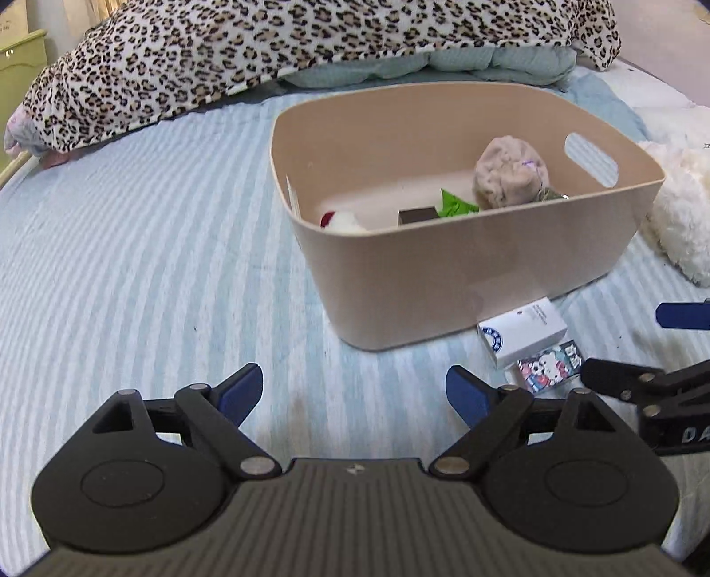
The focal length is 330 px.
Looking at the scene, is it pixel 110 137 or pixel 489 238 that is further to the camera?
pixel 110 137

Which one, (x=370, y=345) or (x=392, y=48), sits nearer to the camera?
(x=370, y=345)

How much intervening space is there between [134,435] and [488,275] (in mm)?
172

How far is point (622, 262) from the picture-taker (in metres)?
0.25

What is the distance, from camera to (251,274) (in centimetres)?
26.6

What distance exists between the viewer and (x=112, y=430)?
0.07 metres

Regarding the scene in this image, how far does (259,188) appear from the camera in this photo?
0.34 m

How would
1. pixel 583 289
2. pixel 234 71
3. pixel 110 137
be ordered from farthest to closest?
pixel 110 137
pixel 234 71
pixel 583 289

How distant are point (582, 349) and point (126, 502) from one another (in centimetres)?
26.9

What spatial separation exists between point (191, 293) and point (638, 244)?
45.1cm

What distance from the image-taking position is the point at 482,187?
11.38 inches

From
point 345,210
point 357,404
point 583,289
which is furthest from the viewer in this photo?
point 345,210

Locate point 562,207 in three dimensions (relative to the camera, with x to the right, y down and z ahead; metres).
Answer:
(0.103, -0.041, 0.139)

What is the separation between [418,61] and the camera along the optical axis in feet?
1.83

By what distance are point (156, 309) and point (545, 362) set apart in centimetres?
29.8

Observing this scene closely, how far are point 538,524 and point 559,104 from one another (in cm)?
36.9

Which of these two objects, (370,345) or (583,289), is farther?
(583,289)

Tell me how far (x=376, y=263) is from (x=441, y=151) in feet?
0.75

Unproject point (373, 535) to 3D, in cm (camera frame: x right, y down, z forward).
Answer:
(0.3, 3.9, 4.2)

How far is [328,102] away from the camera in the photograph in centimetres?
25.7

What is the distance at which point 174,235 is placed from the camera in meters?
0.30

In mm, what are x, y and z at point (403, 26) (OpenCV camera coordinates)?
(83, -469, 449)

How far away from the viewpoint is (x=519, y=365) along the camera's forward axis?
0.18m
